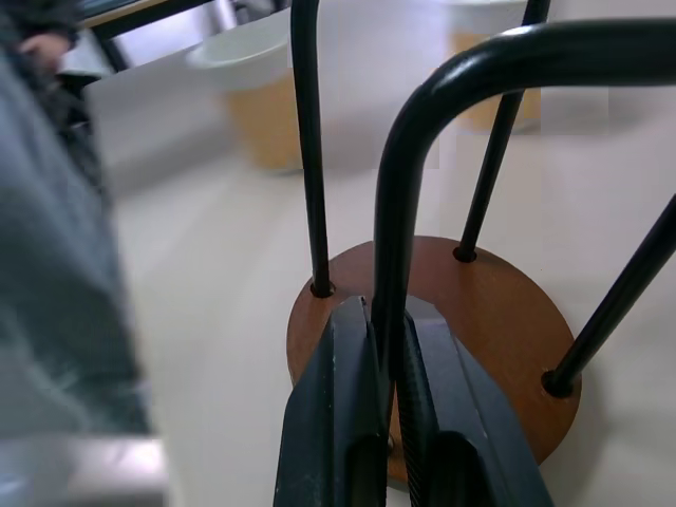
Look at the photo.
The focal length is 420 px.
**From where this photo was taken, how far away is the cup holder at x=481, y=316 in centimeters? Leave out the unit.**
14.5

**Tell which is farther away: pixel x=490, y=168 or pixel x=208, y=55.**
pixel x=208, y=55

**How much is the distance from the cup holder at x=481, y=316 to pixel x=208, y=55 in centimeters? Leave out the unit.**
24.7

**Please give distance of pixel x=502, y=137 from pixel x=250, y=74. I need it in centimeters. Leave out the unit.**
17.6

